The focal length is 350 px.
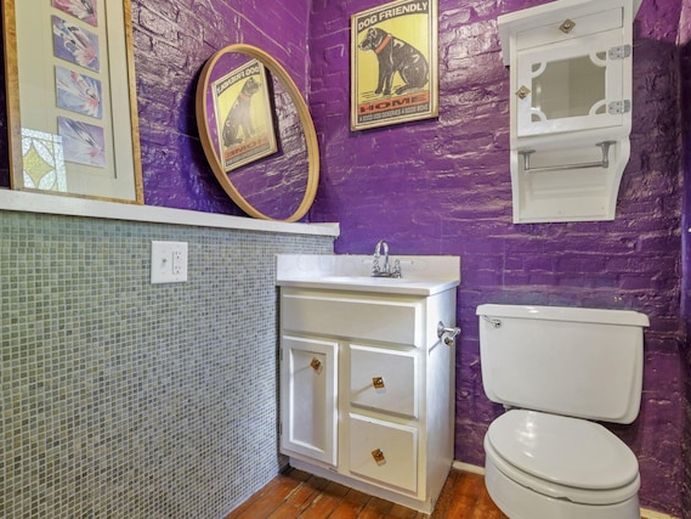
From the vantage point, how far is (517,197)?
147 centimetres

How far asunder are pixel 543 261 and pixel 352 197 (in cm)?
96

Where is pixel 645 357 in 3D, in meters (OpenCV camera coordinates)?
(1.16, 0.38, 1.33)

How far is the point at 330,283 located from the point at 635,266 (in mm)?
1187

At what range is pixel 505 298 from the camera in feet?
4.97

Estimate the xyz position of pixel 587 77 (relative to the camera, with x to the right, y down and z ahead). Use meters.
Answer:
(0.88, -0.66, 1.25)

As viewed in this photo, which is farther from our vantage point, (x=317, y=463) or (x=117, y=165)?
(x=317, y=463)

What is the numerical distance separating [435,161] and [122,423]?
1.57m

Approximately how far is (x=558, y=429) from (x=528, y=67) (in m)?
1.29

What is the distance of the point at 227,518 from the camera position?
1.33 meters

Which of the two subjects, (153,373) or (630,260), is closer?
(153,373)

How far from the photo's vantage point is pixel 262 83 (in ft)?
5.47

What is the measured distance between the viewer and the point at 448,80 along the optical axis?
164 centimetres

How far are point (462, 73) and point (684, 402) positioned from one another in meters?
1.61

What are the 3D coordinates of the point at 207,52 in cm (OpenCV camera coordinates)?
(-56, -84, 144)

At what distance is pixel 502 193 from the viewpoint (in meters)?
1.53

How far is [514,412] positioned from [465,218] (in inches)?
32.5

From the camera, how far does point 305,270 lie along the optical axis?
1.73m

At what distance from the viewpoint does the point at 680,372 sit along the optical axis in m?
1.28

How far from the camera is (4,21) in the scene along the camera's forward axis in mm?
889

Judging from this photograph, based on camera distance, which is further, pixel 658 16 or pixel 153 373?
pixel 658 16
